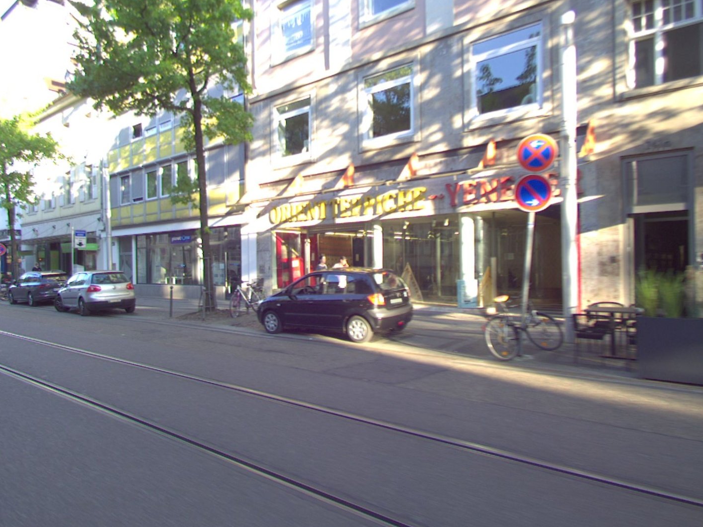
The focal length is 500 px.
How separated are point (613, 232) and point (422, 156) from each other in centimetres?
540

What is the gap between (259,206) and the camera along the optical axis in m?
18.9

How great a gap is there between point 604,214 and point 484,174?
3041 millimetres

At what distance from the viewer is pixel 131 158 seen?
2485cm

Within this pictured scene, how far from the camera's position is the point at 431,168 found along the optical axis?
14.5 meters

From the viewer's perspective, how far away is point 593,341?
362 inches

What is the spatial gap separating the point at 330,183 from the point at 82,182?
19281mm

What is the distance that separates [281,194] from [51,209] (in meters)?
21.7

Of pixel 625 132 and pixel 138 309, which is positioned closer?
pixel 625 132

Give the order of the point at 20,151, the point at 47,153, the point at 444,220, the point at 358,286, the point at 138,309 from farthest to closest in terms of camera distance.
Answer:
the point at 47,153 → the point at 20,151 → the point at 138,309 → the point at 444,220 → the point at 358,286

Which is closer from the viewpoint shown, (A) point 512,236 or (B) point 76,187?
(A) point 512,236

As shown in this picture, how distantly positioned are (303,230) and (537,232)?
854cm

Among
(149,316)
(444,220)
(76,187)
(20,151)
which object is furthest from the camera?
(76,187)

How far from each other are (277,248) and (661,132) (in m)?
12.4

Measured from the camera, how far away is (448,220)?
14482mm

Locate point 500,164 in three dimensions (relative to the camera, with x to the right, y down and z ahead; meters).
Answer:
(3.76, -2.44, 13.00)

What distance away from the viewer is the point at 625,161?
1167 centimetres

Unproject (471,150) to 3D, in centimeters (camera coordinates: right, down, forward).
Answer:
(322, -299, 1380)

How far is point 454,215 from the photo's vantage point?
1452 centimetres

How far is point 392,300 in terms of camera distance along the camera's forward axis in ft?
33.4

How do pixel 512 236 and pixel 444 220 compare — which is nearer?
pixel 444 220

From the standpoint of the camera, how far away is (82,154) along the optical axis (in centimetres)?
2840

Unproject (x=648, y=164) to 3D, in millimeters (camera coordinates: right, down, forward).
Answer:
(6464, -2109, 11433)
